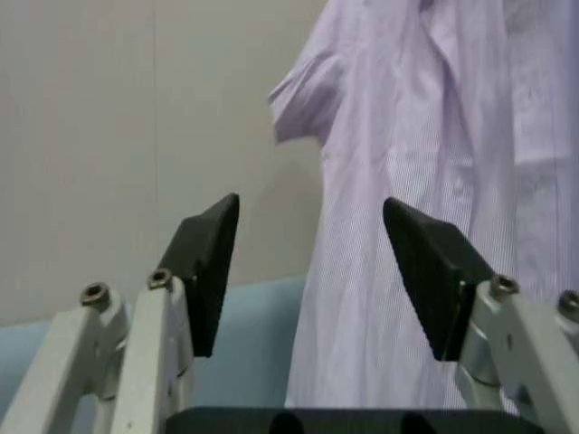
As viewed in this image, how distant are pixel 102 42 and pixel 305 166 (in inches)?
17.32

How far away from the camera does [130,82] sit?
0.522m

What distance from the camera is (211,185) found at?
0.596 metres

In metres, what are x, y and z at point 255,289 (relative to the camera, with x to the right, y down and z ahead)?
(-0.065, 0.114, 0.630)

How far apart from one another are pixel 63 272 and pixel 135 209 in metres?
0.130

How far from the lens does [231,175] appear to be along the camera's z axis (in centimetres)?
61.7

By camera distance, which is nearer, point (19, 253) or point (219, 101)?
point (19, 253)

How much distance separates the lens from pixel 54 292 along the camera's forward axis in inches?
18.31

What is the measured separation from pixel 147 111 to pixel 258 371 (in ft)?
1.419

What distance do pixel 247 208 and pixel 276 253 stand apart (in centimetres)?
10.6

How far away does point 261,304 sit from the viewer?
2.023 feet

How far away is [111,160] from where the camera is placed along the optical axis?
505mm

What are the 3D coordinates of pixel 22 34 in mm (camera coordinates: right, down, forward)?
(-406, -213, 449)

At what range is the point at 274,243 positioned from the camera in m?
0.671

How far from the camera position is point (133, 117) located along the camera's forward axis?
0.523 metres

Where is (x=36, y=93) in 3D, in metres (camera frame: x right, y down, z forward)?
(-0.390, -0.147, 0.454)

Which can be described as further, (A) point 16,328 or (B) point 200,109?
(B) point 200,109

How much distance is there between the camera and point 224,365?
1.842ft

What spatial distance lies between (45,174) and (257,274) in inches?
15.66

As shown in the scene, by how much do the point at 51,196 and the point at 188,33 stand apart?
0.328 metres

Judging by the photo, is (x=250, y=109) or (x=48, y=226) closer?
(x=48, y=226)
